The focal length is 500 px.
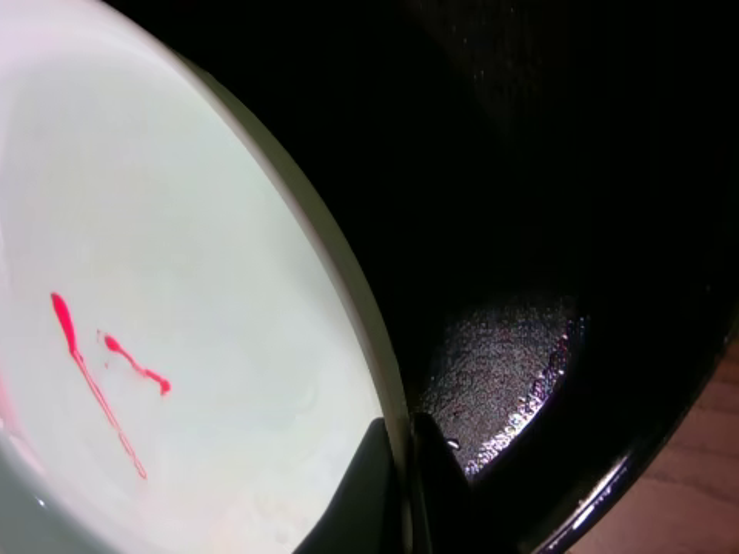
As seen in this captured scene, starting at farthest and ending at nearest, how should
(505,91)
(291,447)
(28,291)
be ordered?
(28,291)
(291,447)
(505,91)

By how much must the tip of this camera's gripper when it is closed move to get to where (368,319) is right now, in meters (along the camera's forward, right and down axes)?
(0.010, -0.004, -0.026)

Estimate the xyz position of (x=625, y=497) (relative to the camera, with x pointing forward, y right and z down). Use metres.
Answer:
(0.120, 0.063, 0.054)

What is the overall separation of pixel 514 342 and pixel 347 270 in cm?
4.1

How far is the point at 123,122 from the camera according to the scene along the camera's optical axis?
116 mm

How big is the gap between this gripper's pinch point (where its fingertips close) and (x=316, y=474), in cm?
3.7

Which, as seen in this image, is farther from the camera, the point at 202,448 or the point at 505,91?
the point at 202,448

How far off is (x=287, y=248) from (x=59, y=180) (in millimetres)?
67

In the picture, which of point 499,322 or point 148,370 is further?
point 148,370

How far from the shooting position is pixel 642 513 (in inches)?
4.69

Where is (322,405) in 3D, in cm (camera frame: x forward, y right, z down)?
(11.6, -1.1, 3.0)

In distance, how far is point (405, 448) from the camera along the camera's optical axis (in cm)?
8.5

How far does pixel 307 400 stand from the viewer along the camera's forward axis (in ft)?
0.387

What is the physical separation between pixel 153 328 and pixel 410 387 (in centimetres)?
6.8

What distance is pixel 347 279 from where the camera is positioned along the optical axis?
10.6 cm

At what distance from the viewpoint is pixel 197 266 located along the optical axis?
119mm

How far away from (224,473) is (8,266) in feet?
0.281

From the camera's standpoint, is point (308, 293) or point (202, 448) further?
point (202, 448)

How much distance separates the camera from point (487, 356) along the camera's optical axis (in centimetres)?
11.5

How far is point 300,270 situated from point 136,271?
0.158 feet

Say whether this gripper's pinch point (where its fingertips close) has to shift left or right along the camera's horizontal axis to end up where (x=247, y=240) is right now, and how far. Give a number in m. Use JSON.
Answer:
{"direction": "left", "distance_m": 0.031}

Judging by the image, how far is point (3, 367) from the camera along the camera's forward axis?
16.0 centimetres

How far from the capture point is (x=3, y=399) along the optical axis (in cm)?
16.4

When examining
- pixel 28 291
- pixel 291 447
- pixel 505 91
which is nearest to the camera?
pixel 505 91

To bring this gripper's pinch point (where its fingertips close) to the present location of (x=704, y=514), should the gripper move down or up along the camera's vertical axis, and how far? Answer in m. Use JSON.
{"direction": "down", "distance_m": 0.022}

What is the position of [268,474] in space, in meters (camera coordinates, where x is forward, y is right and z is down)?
(0.130, -0.026, 0.051)
